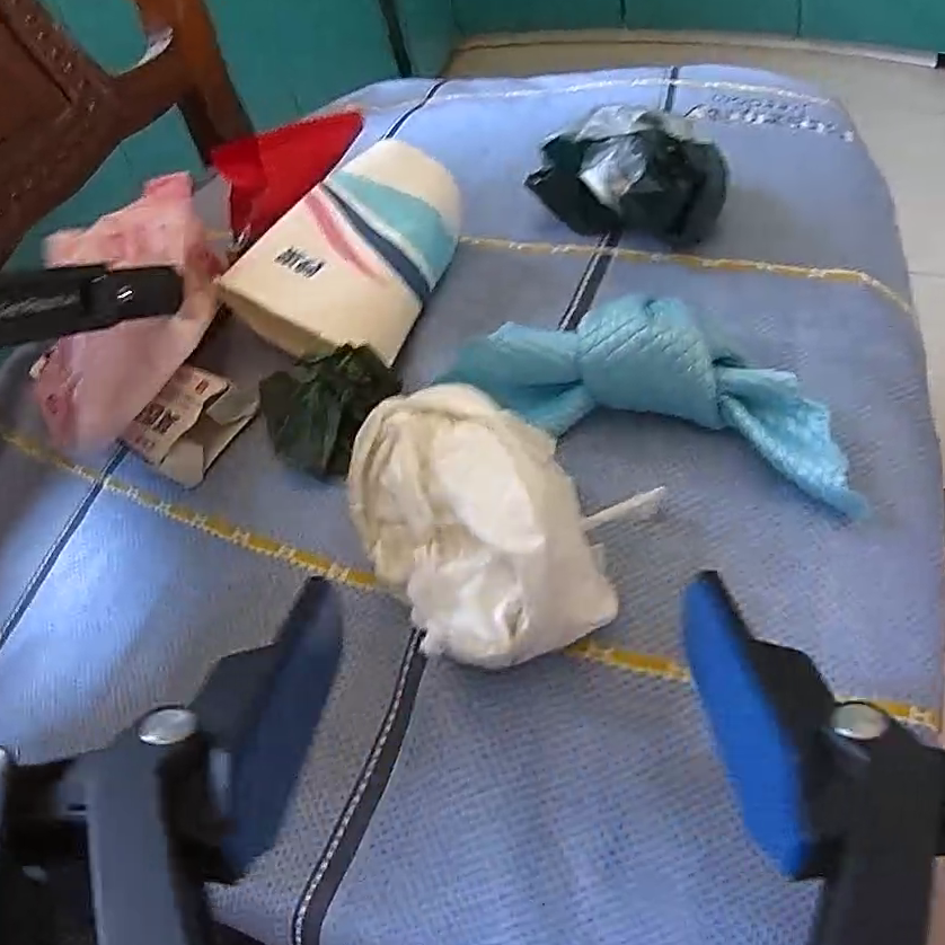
Counting pixel columns from the left edge, does the red wrapper sit in a higher-numbered column than the light blue rag?
Answer: No
With y pointing up, when moving the mouse from the red wrapper to the white crumpled wad, is the vertical offset negative or positive?
Answer: Negative
If the arm carries something sideways from the cream striped package to the light blue rag, which direction does it move across the picture, right or left?
Answer: Right
Counting sideways only, which of the white crumpled wad or the red wrapper sits farther from the left side of the frame?
Answer: The white crumpled wad
